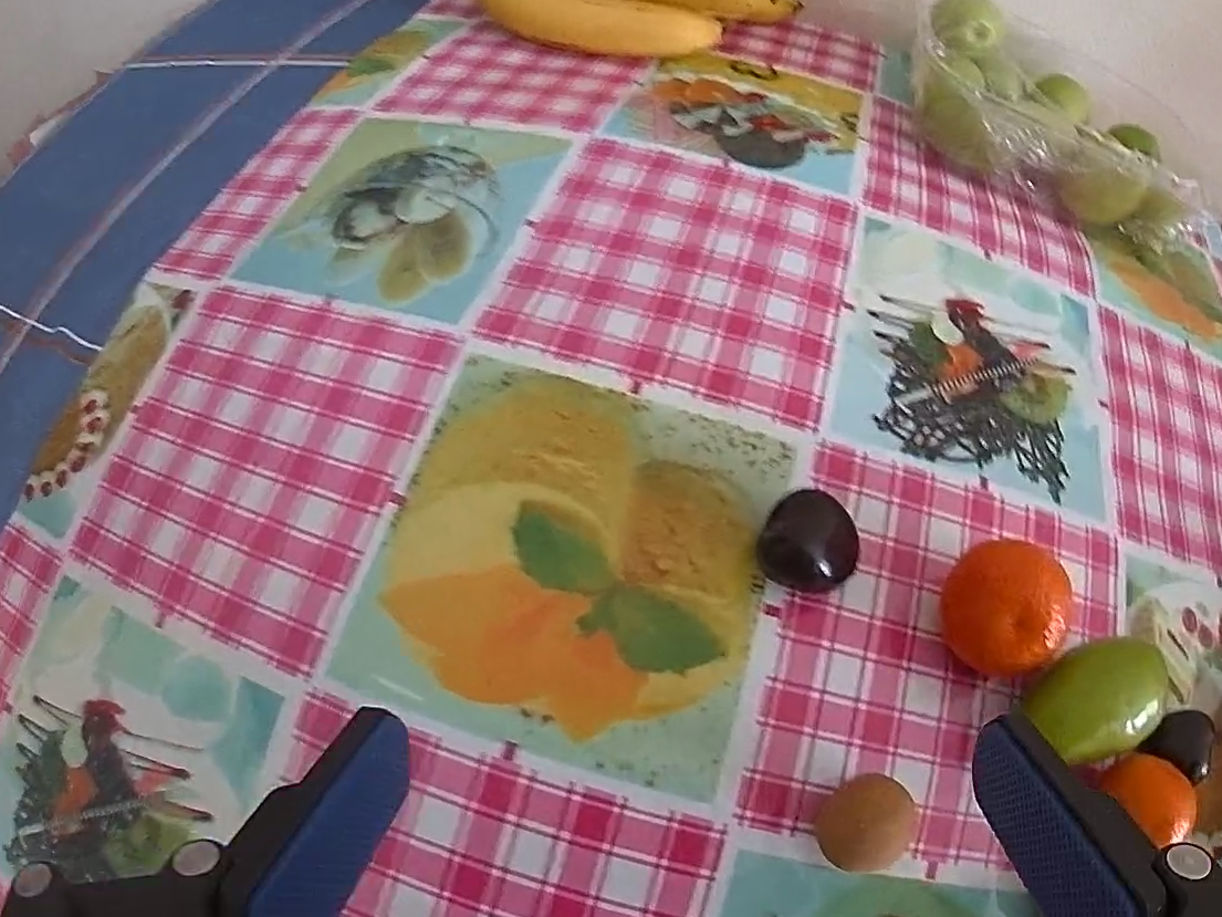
- What would you say the width of the dark cherry at 806,546 is?
Options: 1.1 in | 3.5 in | 2.0 in
- 1.1 in
- Any idea how far the dark cherry at 806,546 is from the green mango at 1102,696?
Options: 6.8 in | 3.9 in
- 3.9 in
